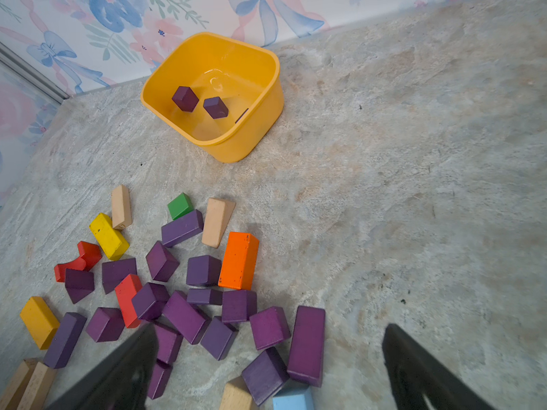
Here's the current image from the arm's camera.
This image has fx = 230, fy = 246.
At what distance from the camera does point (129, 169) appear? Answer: 466 millimeters.
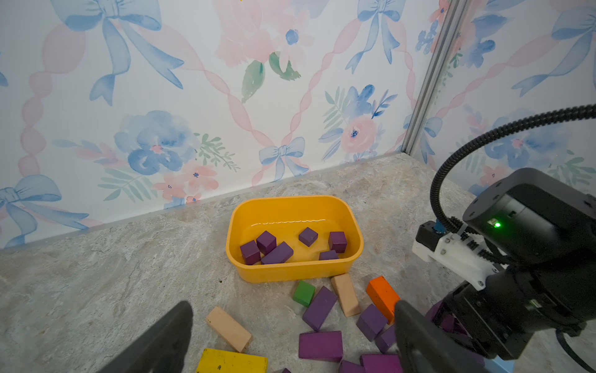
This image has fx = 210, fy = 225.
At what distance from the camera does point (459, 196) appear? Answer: 578 millimeters.
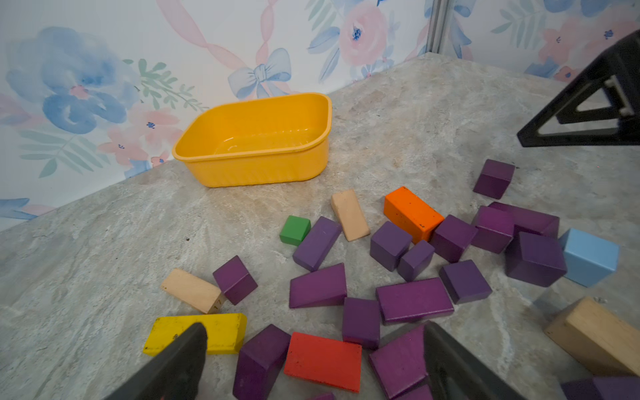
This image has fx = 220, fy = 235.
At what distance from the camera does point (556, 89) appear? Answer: 400 millimeters.
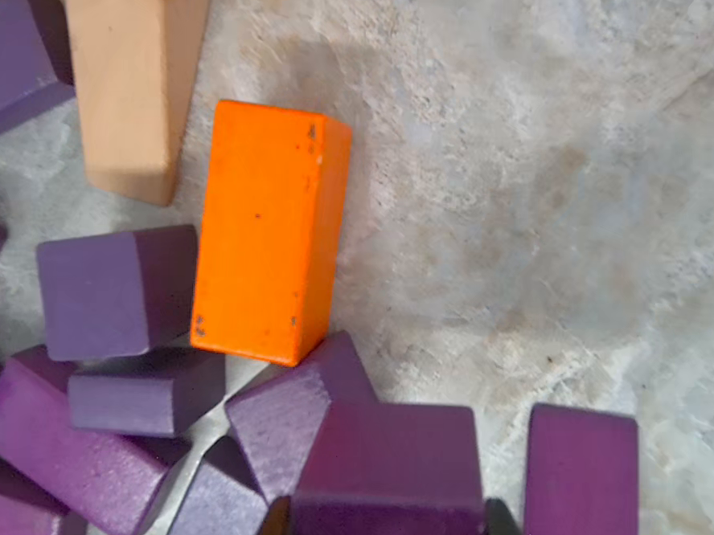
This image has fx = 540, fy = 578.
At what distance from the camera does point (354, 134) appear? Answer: 156 millimeters.
